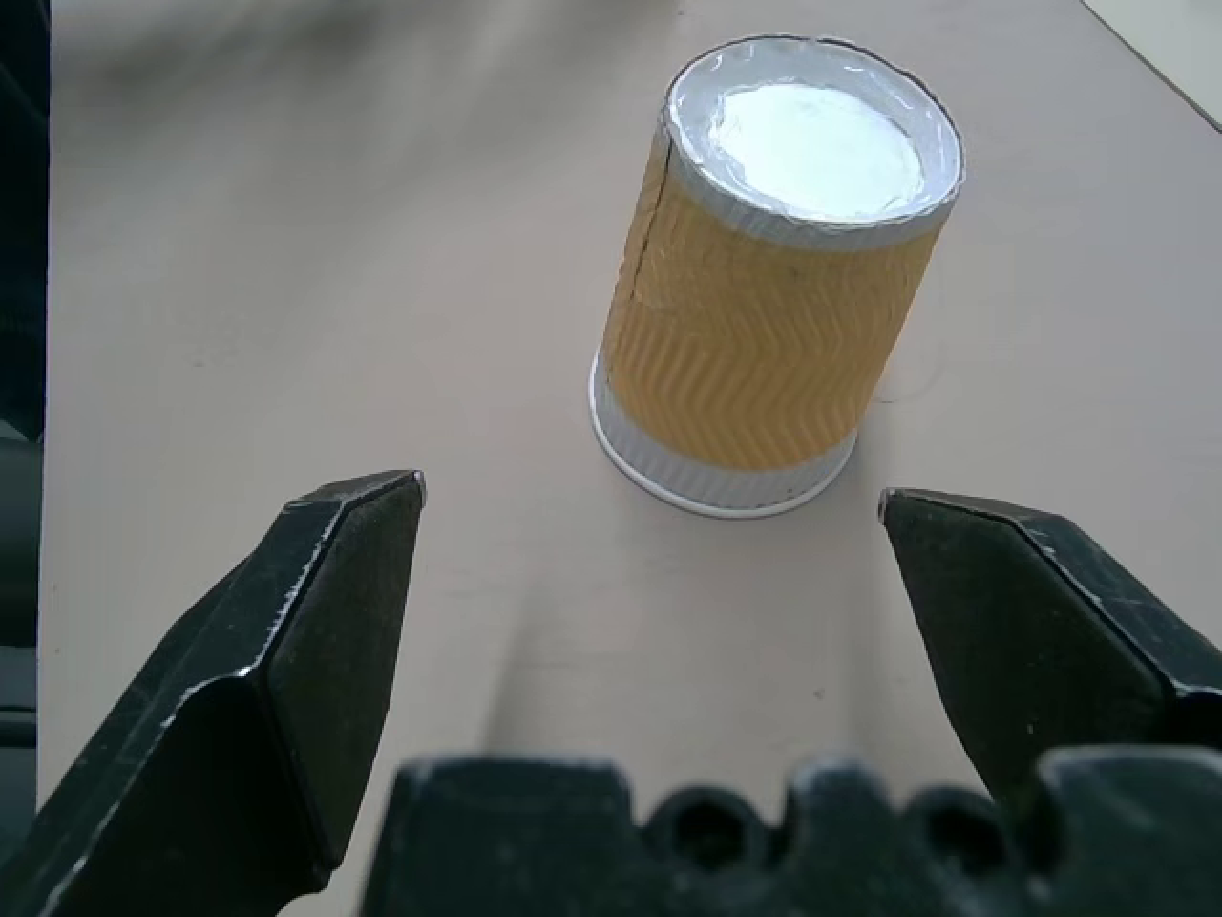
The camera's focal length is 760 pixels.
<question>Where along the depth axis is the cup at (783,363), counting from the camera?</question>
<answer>About 14.1 centimeters.</answer>
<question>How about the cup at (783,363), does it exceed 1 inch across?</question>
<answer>Yes.</answer>
